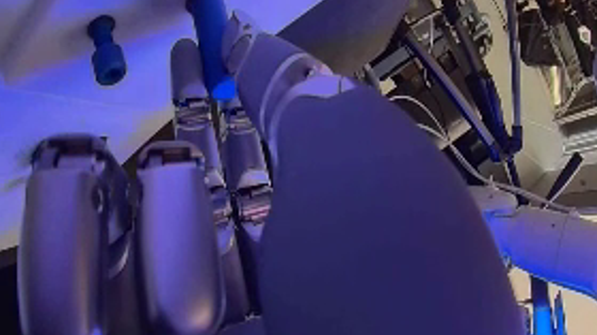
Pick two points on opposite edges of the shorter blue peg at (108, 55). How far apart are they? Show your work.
Real span ≈ 2.4 cm
Edges: (103, 15), (112, 87)
Span in pixels = √((112 - 103)² + (87 - 15)²) = 73 px
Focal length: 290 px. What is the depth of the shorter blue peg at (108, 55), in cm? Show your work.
Depth = focal length · real span / span in pixels = 290 · 2.4 / 73 = 9.5 cm
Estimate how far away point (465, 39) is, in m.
0.597
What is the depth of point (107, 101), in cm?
14.9
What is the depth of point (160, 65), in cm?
15.8
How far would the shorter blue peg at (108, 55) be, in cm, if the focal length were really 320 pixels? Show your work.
Depth = focal length · real span / span in pixels = 320 · 2.4 / 73 = 10.5 cm
